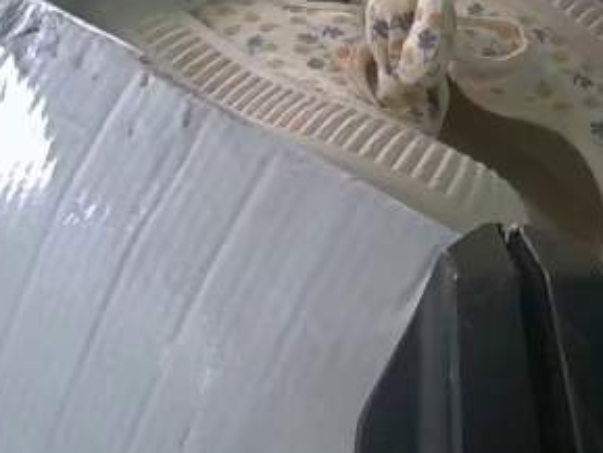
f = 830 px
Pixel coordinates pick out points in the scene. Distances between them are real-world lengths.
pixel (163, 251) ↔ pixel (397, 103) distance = 7.9 cm
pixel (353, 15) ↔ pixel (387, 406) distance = 19.9 cm
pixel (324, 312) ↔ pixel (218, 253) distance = 2.8 cm
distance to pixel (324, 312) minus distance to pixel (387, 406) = 9.9 cm
